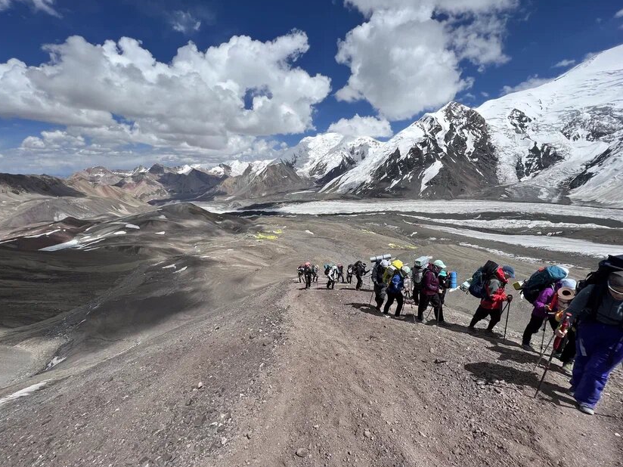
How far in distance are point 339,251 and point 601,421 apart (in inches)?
1820

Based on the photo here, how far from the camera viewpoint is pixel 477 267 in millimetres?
33134

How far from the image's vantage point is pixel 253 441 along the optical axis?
5638 mm

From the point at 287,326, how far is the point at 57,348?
2219cm

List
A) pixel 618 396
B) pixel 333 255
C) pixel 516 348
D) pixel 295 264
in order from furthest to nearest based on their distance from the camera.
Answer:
pixel 333 255 → pixel 295 264 → pixel 516 348 → pixel 618 396

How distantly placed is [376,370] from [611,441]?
4113 millimetres

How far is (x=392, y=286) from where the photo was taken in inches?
440

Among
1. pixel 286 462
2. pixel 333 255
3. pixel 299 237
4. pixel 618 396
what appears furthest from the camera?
pixel 299 237

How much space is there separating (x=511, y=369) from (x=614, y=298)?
2767 mm

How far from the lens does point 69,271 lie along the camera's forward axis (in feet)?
136

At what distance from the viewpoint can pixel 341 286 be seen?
835 inches

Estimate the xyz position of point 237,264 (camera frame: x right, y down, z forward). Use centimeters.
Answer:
(-858, 369, 3757)

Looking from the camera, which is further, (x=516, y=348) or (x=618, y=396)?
(x=516, y=348)

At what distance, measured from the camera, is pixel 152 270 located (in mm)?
39896

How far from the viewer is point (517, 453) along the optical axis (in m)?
5.13

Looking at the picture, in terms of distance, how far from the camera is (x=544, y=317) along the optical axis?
8358 mm

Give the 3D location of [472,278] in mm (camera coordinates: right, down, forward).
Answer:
(5096, 1430, 10157)

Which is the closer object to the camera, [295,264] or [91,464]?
[91,464]

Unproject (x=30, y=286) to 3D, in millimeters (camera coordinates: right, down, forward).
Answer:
(-30771, 5794, 35439)

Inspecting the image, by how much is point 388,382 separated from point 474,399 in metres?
1.71

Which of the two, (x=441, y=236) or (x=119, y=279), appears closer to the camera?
(x=119, y=279)

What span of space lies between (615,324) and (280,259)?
36.8 metres

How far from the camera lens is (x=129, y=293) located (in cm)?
3045
